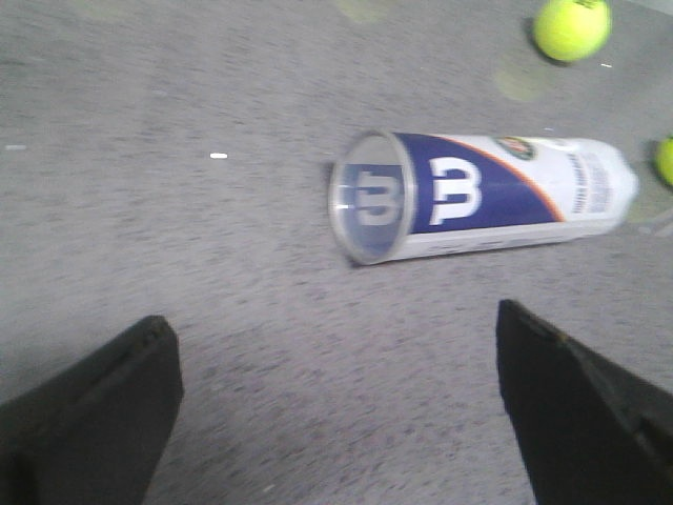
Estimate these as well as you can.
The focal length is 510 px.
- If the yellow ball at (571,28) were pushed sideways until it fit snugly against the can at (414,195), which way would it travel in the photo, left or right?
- Left.
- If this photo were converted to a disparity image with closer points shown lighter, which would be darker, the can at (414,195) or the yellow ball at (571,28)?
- The yellow ball.
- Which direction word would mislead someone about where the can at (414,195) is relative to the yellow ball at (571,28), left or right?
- Right.
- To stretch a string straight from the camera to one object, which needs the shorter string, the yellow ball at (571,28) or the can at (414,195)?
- The can.
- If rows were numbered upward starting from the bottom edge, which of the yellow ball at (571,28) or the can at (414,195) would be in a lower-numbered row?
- The can.
